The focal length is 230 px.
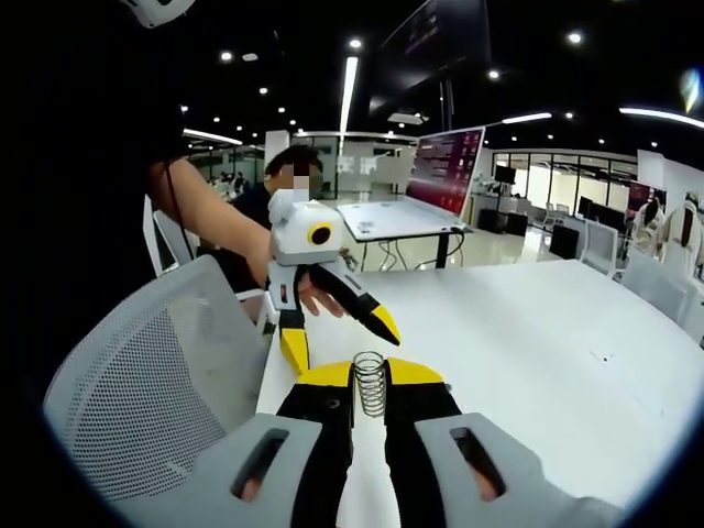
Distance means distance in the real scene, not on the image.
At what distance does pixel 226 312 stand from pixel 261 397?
121 millimetres

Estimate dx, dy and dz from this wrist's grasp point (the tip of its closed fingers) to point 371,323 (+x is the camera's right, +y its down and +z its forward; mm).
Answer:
(7, 9, 127)

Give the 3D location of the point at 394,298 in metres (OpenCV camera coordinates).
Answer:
(0.070, 0.082, 0.492)

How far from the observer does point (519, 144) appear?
443.9 cm

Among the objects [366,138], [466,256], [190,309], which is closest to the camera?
[190,309]

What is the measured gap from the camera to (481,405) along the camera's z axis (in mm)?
227

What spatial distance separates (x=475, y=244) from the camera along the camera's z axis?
140.00 inches

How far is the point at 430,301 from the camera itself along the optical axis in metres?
0.480

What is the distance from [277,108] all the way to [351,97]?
163.7 cm

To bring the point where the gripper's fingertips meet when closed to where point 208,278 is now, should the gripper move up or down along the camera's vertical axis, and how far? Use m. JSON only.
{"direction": "up", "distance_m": 0.037}

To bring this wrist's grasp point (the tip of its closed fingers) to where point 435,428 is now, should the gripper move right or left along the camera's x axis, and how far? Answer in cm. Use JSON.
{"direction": "right", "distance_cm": 1.7}

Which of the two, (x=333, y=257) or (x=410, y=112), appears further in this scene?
(x=410, y=112)

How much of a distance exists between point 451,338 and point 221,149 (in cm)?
630.9

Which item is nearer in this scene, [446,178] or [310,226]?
[310,226]

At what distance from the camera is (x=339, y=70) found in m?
2.726

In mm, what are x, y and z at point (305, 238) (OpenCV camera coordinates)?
(-57, -22, 233)

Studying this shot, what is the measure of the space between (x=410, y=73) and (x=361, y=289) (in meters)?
3.757

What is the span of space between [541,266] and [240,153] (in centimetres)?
615.7

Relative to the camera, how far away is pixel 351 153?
5.158m

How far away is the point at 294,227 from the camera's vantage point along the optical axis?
8.93 inches

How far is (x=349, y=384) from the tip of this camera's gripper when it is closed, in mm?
42

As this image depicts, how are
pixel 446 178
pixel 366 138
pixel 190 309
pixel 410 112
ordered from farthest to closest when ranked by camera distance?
pixel 366 138 → pixel 410 112 → pixel 446 178 → pixel 190 309

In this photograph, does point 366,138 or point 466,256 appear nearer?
point 466,256

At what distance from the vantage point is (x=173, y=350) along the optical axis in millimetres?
167

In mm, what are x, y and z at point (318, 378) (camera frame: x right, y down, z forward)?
(-18, 50, 87)

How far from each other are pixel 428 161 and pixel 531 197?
18.369 ft

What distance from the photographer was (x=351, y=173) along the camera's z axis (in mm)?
5279
